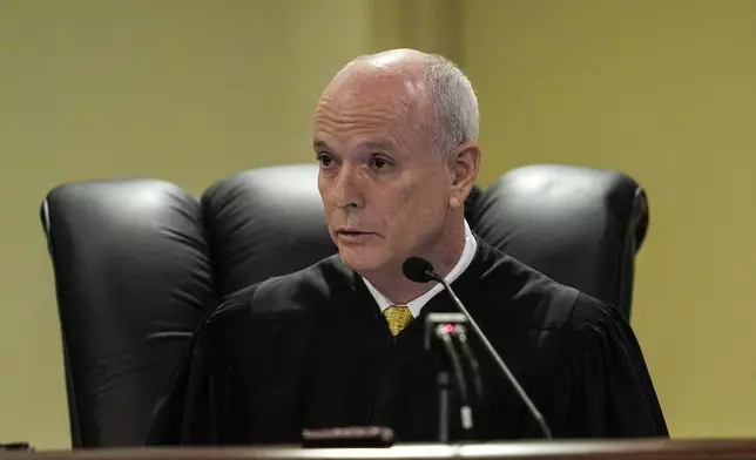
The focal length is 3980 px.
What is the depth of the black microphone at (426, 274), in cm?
384.4
